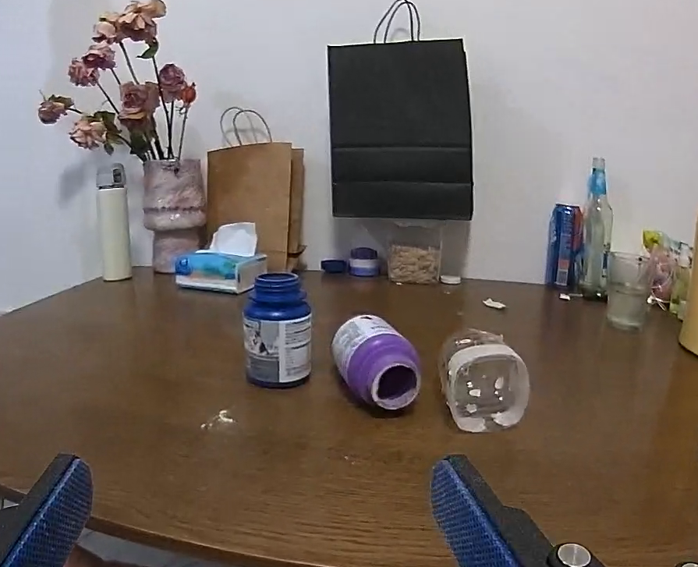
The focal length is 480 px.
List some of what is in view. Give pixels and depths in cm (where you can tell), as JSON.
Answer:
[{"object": "blue jar", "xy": [278, 331], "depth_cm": 41.0}, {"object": "wooden table", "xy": [192, 419], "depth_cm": 35.9}, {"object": "purple jar", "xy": [376, 363], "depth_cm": 36.6}, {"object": "drinking glass", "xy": [626, 300]}, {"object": "clear plastic jar", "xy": [484, 380]}, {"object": "flower vase", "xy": [175, 214], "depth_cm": 90.0}]

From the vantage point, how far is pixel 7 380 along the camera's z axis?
15.62 inches

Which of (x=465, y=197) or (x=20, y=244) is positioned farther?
(x=20, y=244)

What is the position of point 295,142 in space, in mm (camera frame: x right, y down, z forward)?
(-101, -290, 952)

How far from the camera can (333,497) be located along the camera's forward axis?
0.902ft

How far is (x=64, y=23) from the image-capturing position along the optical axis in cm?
94.7

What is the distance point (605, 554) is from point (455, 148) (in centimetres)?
67.8

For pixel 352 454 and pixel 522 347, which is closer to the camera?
pixel 352 454

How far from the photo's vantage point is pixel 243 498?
266 millimetres

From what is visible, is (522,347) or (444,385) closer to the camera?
(444,385)

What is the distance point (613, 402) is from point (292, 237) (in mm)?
655

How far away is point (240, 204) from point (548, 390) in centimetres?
68.6

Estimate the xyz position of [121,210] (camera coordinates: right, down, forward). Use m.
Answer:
(-0.437, -0.149, 0.853)

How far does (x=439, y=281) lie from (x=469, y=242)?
0.118 metres

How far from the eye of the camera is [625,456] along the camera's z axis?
12.39 inches

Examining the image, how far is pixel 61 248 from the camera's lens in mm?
1084

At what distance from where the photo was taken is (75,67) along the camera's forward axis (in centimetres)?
78.5

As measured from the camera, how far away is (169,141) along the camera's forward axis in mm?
862
